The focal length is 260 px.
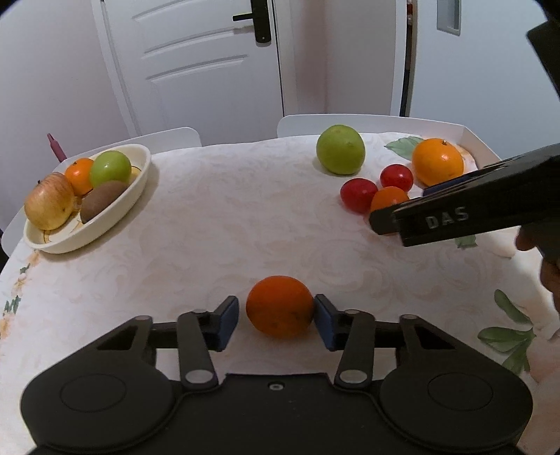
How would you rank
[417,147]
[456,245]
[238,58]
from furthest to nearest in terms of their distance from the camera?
[238,58], [417,147], [456,245]

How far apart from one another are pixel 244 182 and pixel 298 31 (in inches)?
38.16

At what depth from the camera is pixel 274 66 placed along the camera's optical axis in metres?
0.934

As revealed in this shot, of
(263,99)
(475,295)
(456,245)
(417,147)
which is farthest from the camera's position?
(263,99)

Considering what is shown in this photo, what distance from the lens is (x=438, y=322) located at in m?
0.145

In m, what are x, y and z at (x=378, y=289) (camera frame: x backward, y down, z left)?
(-0.169, 0.032, -0.071)

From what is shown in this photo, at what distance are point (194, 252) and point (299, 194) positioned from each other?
112mm

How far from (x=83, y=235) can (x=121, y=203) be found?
0.051m

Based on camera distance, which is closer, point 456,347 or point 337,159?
point 456,347

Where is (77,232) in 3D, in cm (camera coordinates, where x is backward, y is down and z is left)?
(-19.3, -0.9, 18.7)

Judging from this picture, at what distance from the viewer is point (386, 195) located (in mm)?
191

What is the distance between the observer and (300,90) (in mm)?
1016

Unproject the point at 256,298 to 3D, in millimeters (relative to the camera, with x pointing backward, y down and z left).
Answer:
(-138, 30, 11)

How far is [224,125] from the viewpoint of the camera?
115.5cm

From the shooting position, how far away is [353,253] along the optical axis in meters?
0.193

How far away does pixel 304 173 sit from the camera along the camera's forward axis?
271mm

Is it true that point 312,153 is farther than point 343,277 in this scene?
Yes

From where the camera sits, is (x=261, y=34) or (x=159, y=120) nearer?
(x=261, y=34)

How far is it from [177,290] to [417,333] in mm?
162

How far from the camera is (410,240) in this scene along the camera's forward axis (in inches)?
4.81

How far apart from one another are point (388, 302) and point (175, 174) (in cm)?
26.9

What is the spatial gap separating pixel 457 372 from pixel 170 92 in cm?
132.3

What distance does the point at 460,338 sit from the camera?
0.440 feet
